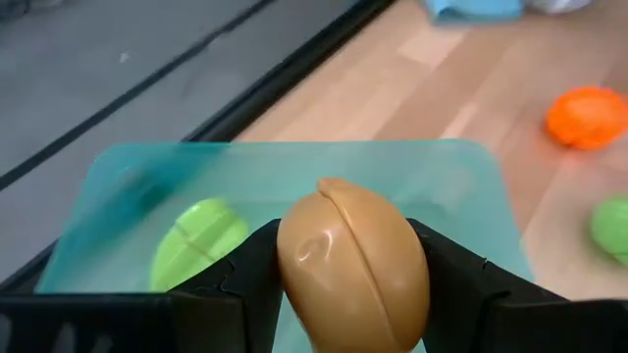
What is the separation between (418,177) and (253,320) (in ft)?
0.633

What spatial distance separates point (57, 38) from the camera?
1.756 metres

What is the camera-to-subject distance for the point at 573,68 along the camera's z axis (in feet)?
1.059

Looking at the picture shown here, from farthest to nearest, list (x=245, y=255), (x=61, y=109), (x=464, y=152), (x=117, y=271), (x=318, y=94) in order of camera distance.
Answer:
(x=61, y=109)
(x=318, y=94)
(x=117, y=271)
(x=464, y=152)
(x=245, y=255)

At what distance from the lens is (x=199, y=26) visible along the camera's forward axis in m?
1.779

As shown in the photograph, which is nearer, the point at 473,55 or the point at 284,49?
the point at 473,55

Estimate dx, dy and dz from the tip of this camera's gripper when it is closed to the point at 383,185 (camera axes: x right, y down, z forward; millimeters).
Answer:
(41, -14, 135)

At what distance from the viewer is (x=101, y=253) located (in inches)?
8.48

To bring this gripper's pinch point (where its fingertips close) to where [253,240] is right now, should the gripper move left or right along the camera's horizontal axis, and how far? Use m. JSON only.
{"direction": "left", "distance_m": 0.027}

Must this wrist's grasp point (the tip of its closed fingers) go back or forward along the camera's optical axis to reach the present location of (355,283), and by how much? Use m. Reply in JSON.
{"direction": "back", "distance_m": 0.041}

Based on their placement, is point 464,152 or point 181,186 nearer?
point 464,152

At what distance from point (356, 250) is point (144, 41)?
206.0 centimetres

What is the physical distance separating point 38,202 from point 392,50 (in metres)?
1.432

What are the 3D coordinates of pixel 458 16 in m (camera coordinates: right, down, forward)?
(0.164, -0.189, 0.364)

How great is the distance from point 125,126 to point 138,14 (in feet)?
2.986

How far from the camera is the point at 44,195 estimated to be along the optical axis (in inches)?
47.38

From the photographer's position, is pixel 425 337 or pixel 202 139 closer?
pixel 425 337

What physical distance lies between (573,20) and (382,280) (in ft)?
1.495

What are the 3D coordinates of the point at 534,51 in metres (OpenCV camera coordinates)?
(0.234, -0.138, 0.338)

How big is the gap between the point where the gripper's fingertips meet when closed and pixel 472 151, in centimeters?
12.9

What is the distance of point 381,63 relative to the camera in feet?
1.106

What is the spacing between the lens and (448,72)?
1.073ft

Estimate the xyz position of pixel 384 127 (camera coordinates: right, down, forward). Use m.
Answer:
(0.061, -0.047, 0.290)

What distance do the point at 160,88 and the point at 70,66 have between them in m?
0.559

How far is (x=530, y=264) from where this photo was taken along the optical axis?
0.222 m

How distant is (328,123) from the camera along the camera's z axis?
295mm

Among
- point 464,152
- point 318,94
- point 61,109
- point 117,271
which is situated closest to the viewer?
point 464,152
